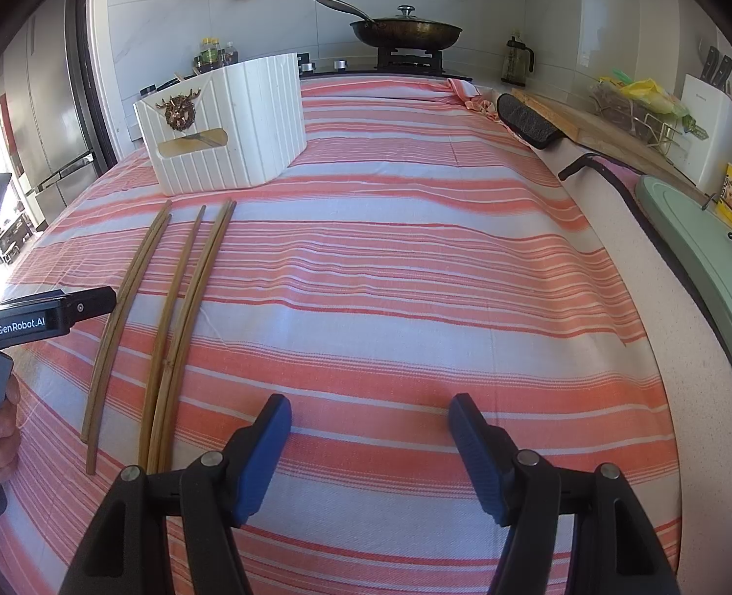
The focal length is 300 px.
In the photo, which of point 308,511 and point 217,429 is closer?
point 308,511

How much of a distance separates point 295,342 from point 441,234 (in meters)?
0.118

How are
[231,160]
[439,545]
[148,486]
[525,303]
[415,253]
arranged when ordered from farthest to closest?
1. [231,160]
2. [415,253]
3. [525,303]
4. [439,545]
5. [148,486]

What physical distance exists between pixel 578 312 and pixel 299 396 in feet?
0.508

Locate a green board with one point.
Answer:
[702,234]

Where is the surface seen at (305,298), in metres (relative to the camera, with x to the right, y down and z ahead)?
(-0.033, 0.001, 0.161)

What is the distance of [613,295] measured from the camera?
14.4 centimetres

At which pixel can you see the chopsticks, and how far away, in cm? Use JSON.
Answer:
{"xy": [178, 313], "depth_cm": 15.8}

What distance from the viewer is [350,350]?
0.138m

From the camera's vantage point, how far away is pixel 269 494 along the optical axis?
0.093m

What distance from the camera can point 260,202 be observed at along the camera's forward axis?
0.238 m

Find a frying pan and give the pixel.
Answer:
[408,31]

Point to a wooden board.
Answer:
(599, 127)

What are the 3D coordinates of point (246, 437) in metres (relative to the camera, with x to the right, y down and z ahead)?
(-0.037, 0.042, 0.080)

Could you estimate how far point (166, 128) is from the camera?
0.213 m

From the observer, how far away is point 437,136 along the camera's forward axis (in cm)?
34.0

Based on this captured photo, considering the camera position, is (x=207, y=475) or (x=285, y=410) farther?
(x=285, y=410)

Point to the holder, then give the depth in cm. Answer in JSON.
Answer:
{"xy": [237, 131], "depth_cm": 22.0}

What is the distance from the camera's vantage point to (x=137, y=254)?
0.662ft

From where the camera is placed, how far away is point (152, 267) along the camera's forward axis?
19.0 cm

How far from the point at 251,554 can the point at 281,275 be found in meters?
0.147

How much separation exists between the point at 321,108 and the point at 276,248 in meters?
0.434
